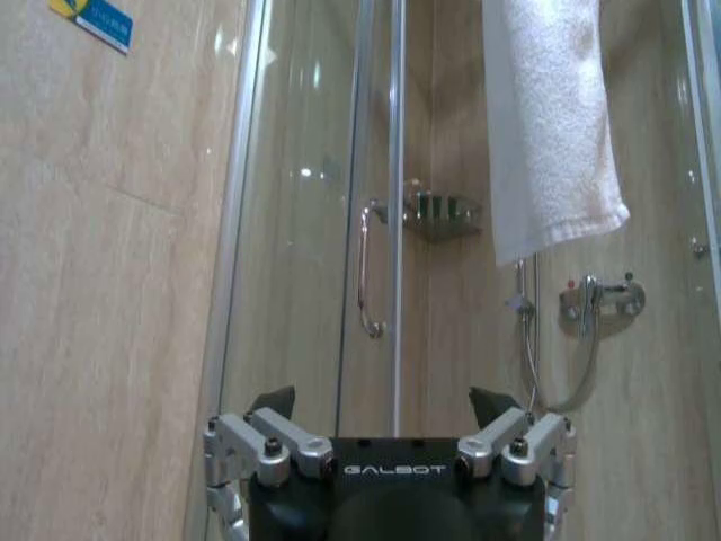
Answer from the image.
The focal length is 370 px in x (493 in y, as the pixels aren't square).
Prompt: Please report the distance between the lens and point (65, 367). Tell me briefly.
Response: Point (65, 367) lies at roughly 631 millimeters from the camera.

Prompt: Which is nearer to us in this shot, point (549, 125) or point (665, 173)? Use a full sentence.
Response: For point (549, 125) versus point (665, 173), closer to the camera is point (549, 125).

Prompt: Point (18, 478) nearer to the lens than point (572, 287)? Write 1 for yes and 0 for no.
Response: 1

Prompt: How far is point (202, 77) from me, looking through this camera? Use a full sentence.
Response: The estimated depth of point (202, 77) from the camera is 857 millimeters.

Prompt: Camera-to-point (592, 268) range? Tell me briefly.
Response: From the lens, point (592, 268) is about 1112 millimeters away.

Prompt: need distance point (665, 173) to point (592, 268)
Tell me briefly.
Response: As the crow flies, point (665, 173) to point (592, 268) is 266 millimeters.

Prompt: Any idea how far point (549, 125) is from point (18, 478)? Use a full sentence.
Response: A straight line from point (549, 125) to point (18, 478) would be 842 millimeters long.

